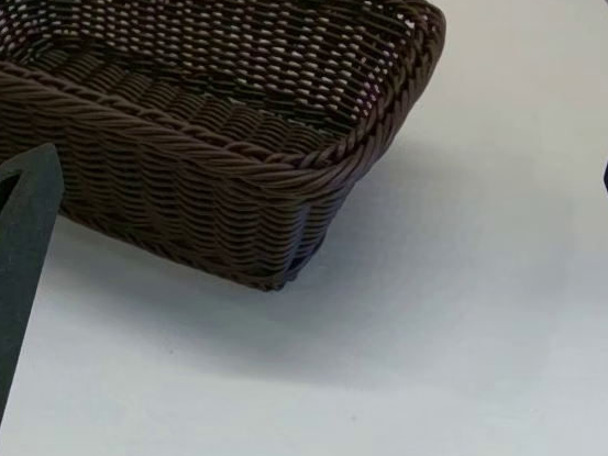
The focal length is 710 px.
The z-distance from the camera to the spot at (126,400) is 29.6 cm.
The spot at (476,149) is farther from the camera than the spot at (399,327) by 12.0 cm.
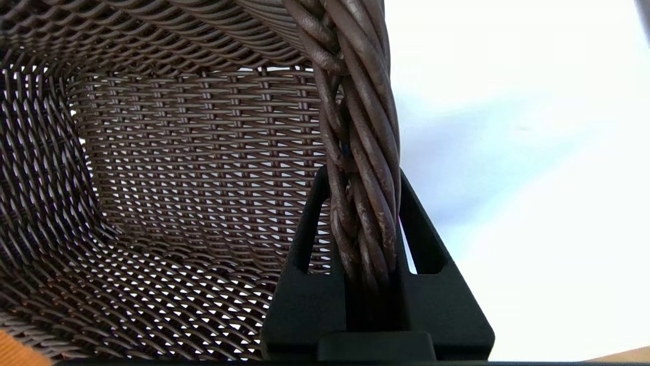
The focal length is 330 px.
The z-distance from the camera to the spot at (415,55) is 28.0 cm.
